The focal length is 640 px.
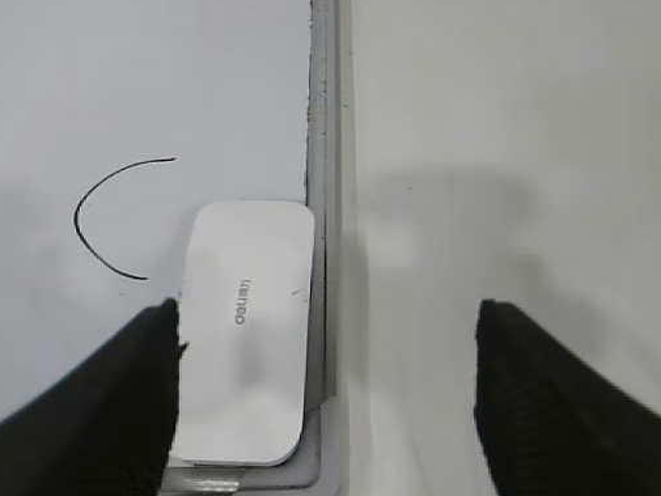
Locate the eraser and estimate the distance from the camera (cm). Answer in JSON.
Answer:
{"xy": [246, 331], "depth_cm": 28.9}

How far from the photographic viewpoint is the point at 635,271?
353 millimetres

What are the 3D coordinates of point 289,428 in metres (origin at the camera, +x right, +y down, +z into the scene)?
(-0.017, 0.074, 0.270)

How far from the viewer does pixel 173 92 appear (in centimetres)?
41.1

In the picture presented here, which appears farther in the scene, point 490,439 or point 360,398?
point 360,398

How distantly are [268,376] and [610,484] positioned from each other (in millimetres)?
215

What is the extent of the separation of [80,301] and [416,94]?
0.795ft

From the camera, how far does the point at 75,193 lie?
0.367 metres

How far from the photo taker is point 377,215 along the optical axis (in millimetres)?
369

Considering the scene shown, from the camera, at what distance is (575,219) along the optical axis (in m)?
0.370

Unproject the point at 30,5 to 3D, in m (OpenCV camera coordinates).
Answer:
(-0.214, -0.173, 0.454)

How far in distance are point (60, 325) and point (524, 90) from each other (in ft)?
1.037

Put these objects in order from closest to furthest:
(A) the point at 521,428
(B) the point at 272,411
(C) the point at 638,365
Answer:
(A) the point at 521,428, (B) the point at 272,411, (C) the point at 638,365

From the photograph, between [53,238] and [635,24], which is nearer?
[53,238]

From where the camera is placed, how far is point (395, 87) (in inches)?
16.69

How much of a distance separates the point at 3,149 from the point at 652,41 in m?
0.438

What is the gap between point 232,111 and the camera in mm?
400

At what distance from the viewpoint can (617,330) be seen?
1.097 feet
